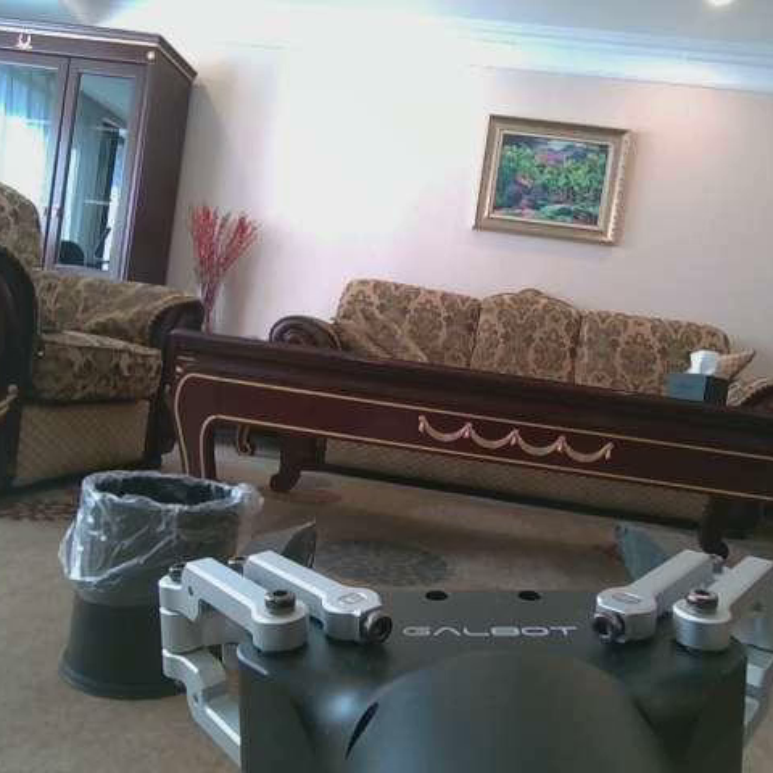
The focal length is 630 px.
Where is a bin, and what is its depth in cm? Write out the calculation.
Position in the image: (147, 540)
Endpoints: (103, 694), (176, 476)
Size in the image = sqrt((176 - 103)^2 + (694 - 476)^2) = 230 px
True size: about 33.1 cm
Distance from the camera = focal length * true size / size in the image = 630 * 33.1 / 230 = 90.7 cm
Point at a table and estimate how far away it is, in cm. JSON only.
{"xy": [524, 434], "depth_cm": 147.9}
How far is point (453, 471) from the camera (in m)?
2.670
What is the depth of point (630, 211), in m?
3.539
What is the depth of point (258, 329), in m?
3.646
